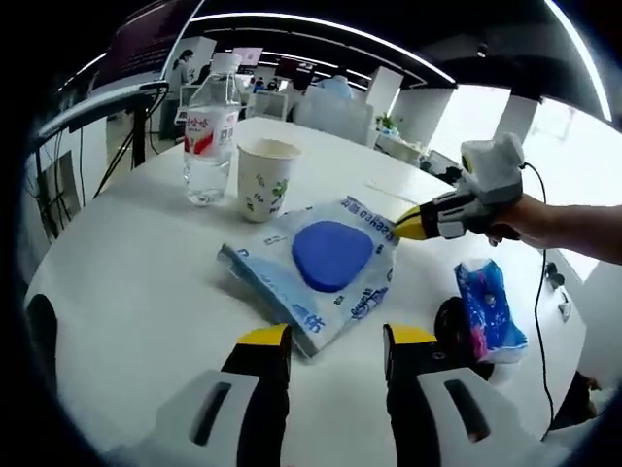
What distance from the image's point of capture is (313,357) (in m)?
0.127

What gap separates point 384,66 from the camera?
12.734 ft

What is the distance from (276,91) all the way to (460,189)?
7.668ft

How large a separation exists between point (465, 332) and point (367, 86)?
6.174 metres

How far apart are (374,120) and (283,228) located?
12.231 feet

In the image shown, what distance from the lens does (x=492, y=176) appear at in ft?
0.525

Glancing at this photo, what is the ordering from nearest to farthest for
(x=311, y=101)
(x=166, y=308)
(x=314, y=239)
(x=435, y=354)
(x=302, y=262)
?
(x=435, y=354), (x=166, y=308), (x=302, y=262), (x=314, y=239), (x=311, y=101)

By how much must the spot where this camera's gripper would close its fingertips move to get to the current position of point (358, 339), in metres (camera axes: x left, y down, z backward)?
(-0.025, 0.029, -0.026)

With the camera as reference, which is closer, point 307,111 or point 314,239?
point 314,239

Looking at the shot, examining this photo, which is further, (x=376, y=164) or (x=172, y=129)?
(x=172, y=129)

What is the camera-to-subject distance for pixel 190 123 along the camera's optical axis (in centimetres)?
14.6

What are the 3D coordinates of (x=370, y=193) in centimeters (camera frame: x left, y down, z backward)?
(-8.3, -9.6, -41.3)

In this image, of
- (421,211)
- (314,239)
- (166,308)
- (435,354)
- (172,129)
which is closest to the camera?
(435,354)

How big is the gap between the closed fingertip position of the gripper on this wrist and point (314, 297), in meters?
0.039

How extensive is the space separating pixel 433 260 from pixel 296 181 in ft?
0.849

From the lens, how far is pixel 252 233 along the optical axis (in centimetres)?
20.5

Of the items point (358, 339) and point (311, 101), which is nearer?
point (358, 339)

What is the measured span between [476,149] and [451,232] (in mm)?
103

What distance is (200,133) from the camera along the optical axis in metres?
0.154

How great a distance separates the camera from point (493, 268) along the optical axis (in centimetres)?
20.4

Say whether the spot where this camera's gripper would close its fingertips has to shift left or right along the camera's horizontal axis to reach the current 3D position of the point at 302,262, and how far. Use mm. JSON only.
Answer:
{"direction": "left", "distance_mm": 22}

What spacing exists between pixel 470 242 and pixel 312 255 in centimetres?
42.3

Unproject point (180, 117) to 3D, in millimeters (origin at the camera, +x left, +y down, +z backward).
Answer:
(1905, -1548, -1730)

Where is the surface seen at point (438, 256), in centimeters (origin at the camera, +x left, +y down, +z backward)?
(-17.6, 2.7, -30.2)

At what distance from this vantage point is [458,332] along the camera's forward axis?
0.547ft

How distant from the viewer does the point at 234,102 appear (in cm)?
16.1

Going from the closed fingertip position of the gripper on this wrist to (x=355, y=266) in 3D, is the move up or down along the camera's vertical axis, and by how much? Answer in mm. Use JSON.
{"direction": "up", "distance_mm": 24}
